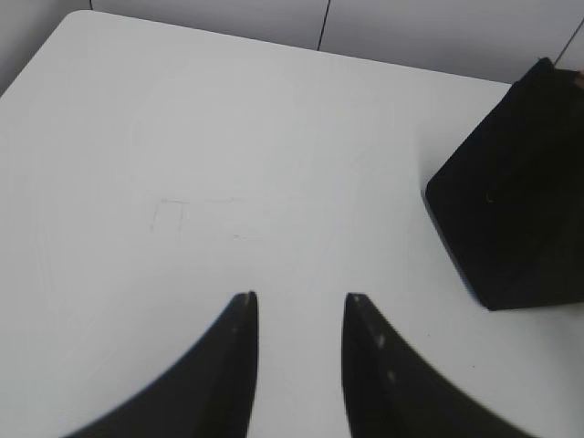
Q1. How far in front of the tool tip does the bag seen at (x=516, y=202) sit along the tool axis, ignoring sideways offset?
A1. 22.7cm

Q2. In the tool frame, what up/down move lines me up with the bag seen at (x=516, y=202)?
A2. 4.6cm down

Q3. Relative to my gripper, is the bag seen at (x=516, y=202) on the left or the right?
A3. right

